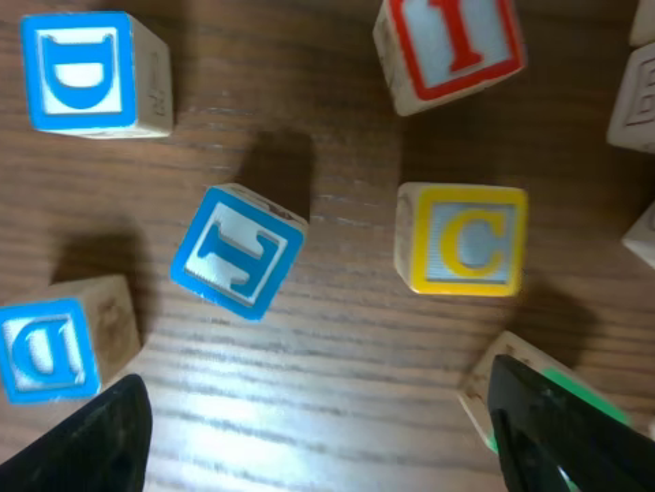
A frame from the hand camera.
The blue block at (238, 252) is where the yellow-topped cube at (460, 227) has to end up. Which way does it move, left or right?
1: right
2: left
2
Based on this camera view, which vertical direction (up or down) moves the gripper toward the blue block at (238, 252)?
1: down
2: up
2
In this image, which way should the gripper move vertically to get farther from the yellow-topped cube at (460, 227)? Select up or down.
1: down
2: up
1
